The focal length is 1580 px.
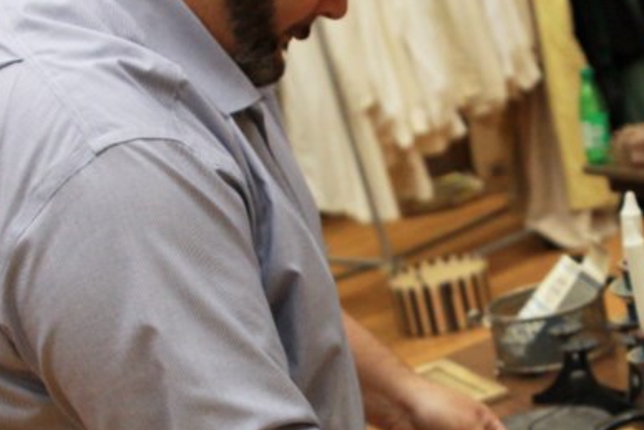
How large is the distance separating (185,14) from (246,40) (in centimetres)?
6

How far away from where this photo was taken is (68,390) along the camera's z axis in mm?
1168

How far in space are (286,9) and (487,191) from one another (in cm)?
654

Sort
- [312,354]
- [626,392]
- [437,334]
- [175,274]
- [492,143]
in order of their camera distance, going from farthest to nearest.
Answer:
[492,143], [437,334], [626,392], [312,354], [175,274]

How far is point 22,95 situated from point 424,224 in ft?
20.4

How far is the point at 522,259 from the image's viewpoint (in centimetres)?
624

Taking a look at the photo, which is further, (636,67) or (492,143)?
(492,143)

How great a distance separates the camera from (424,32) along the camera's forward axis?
18.8ft

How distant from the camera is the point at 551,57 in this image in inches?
233

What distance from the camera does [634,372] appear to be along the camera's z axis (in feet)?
6.86

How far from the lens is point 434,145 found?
19.6 ft

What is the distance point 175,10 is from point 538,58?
4781mm

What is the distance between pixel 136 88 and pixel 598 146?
3.22 metres

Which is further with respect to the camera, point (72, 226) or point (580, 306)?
point (580, 306)

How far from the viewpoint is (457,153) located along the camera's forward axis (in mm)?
8311

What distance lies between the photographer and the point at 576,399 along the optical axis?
7.11ft

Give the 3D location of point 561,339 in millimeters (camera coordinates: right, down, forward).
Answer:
(365, 189, 2376)

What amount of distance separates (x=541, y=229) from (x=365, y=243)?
129 centimetres

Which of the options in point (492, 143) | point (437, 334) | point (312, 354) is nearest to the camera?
point (312, 354)

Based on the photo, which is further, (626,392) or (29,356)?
(626,392)

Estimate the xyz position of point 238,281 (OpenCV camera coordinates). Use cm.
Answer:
(-6, 5, 117)

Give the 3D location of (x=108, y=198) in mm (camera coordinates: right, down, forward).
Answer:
(-148, -11, 1118)

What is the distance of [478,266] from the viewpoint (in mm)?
5560
